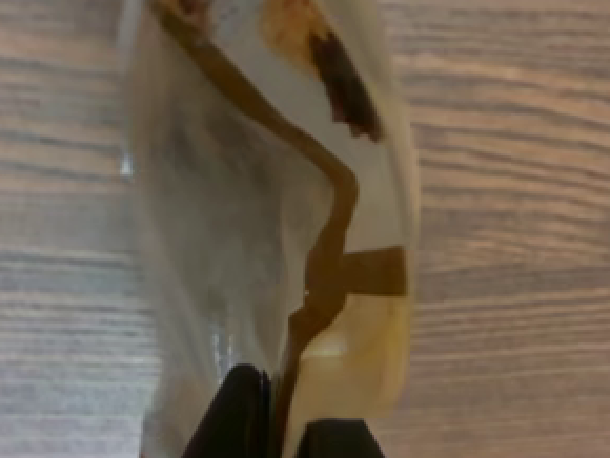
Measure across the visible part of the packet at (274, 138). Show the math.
Physical size ≈ 9.1 cm
Edge pixels: (127, 145), (409, 132)
Apparent size = sqrt((409 - 127)^2 + (145 - 132)^2) = 282 px
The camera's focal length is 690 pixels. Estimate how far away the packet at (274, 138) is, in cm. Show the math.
Depth = focal length * physical size / apparent size = 690 * 9.1 / 282 = 22.3 cm
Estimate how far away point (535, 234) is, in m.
0.247
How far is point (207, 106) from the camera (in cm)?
21.2
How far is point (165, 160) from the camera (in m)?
0.214
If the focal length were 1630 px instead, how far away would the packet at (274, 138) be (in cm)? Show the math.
Depth = focal length * physical size / apparent size = 1630 * 9.1 / 282 = 52.6 cm
